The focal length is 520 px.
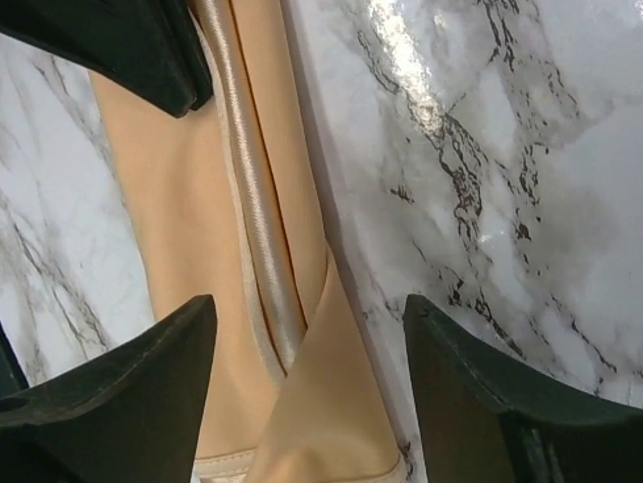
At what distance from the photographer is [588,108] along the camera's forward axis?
122 mm

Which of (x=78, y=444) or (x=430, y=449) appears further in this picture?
(x=430, y=449)

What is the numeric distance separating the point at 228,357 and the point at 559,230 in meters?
0.117

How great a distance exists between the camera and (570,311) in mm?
137

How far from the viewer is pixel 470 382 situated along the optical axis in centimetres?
8.3

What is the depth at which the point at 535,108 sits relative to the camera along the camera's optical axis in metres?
0.128

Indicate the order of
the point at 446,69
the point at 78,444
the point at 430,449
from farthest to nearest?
1. the point at 446,69
2. the point at 430,449
3. the point at 78,444

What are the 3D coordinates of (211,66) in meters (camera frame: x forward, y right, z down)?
(0.161, -0.034, -0.054)

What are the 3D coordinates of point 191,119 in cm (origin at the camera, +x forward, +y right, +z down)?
(17.8, -4.5, -4.2)

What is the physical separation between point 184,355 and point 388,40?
0.099 meters

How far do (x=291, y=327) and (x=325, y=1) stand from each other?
0.324 feet

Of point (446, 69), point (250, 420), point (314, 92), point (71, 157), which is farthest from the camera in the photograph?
point (71, 157)

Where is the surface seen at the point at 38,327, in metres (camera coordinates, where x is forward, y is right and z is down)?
(0.297, -0.162, 0.049)

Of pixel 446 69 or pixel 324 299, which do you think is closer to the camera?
pixel 446 69

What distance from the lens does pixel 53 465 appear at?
6.1cm

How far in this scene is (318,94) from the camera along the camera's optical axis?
6.29 inches

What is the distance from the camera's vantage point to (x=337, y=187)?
166mm

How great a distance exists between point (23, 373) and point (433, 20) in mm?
323

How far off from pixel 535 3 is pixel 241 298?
124mm

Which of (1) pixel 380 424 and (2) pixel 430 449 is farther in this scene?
(1) pixel 380 424

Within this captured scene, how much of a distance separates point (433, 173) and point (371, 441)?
0.287 feet

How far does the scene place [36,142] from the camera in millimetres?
248

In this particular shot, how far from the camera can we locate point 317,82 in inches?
6.25
